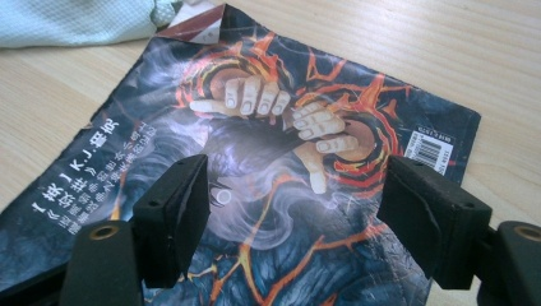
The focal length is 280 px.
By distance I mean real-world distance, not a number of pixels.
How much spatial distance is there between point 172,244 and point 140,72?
14.0 centimetres

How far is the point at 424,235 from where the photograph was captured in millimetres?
75

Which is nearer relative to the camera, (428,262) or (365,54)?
(428,262)

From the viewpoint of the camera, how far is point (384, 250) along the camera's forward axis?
4.76 inches

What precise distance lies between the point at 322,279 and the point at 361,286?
16 mm

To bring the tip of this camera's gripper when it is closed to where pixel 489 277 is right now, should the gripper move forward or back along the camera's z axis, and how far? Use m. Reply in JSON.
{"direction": "back", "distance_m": 0.051}

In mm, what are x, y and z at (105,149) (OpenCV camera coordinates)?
(-90, -2, 151)

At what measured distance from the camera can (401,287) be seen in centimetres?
11.5

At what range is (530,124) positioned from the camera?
0.505 feet

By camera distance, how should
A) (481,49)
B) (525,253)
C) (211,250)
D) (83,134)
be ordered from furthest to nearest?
(481,49)
(83,134)
(211,250)
(525,253)

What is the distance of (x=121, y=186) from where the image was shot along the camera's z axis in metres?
0.141

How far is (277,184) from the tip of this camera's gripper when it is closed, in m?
0.033

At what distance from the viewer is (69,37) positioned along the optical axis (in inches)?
7.44

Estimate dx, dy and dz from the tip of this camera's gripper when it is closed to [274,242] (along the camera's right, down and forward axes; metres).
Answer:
(-0.007, 0.035, 0.015)

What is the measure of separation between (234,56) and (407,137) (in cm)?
11.3

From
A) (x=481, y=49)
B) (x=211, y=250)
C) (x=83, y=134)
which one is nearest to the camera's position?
(x=211, y=250)

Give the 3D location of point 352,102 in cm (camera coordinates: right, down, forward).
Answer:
(4.7, -2.9, 15.8)

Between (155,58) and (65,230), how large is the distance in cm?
11.0

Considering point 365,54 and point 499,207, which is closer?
point 499,207

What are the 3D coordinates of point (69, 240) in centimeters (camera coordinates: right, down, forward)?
(-9.6, 4.2, 13.1)

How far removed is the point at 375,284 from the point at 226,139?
10.0 cm

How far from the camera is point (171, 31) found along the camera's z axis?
184 mm

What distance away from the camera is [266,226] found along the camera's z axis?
0.131m

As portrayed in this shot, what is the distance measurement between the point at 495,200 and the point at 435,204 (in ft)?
0.316

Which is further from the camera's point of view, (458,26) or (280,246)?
(458,26)

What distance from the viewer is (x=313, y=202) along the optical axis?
0.134m

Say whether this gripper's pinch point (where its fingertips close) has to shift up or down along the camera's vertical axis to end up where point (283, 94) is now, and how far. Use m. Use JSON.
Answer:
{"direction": "up", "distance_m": 0.041}
